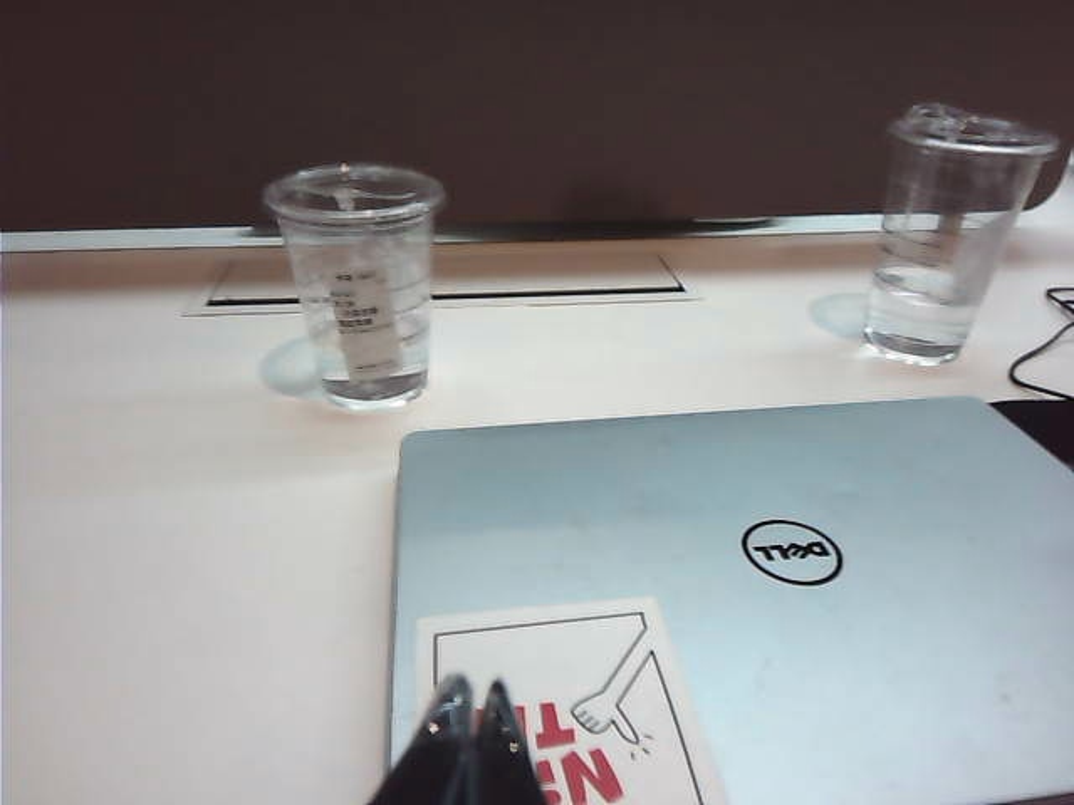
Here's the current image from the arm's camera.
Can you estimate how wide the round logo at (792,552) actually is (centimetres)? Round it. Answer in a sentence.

To grasp the round logo at (792,552), the gripper must open about 4 centimetres.

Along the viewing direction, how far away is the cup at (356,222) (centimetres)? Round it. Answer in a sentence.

In this image, the depth of the cup at (356,222) is roughly 39 centimetres.

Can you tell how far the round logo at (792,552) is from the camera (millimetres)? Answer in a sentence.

Along the camera's viewing axis, the round logo at (792,552) is 322 millimetres out.

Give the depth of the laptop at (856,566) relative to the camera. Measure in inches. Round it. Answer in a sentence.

Looking through the camera, the laptop at (856,566) is about 12 inches away.

